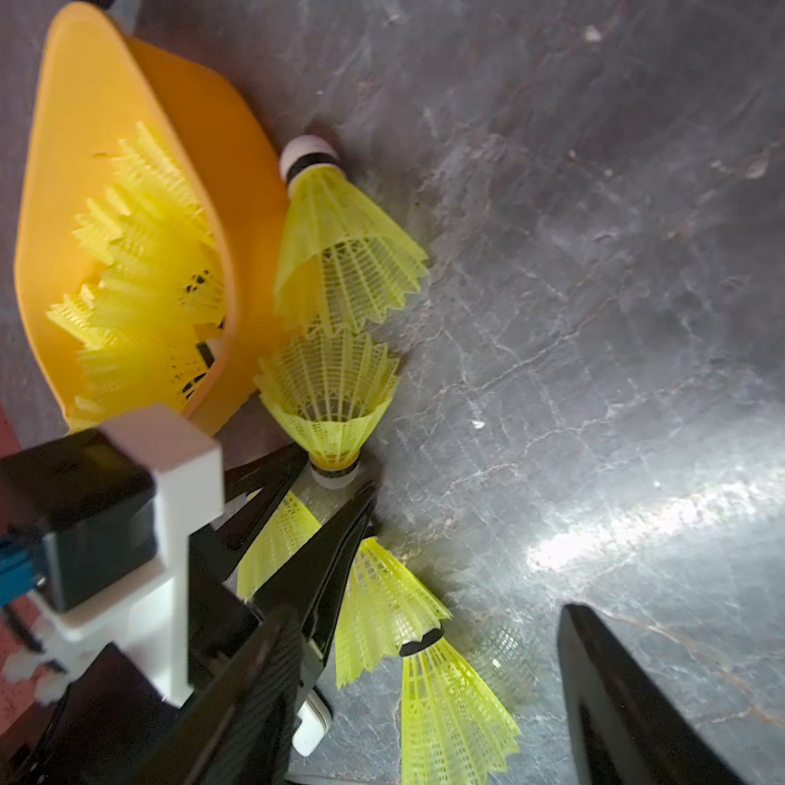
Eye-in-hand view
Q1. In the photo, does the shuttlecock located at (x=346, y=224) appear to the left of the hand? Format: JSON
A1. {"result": true}

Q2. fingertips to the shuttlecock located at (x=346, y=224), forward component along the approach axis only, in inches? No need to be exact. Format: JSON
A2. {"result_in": 4}

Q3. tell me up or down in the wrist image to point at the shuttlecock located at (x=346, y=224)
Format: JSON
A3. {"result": "up"}

